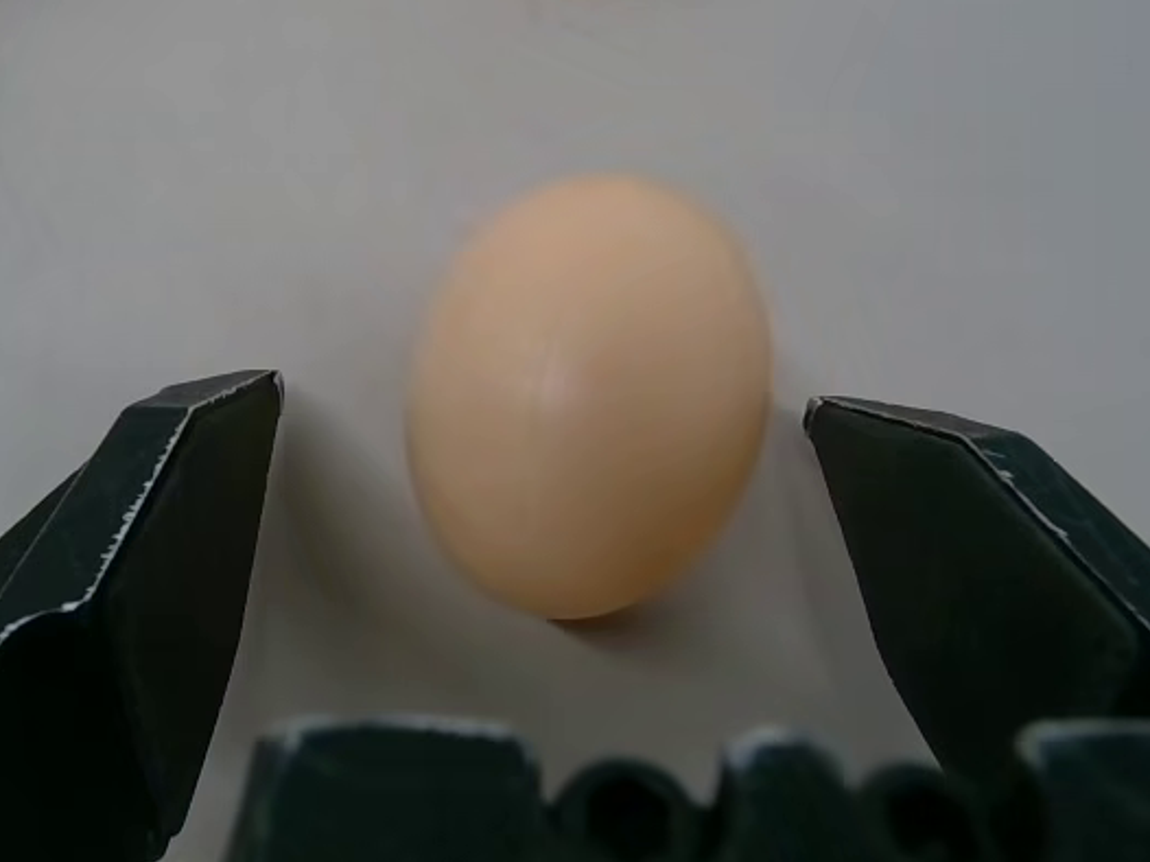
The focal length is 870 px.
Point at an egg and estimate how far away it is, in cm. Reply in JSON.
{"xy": [589, 401], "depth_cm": 8.3}
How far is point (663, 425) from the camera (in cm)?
8.5
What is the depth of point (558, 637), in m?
0.100
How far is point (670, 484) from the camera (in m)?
0.086
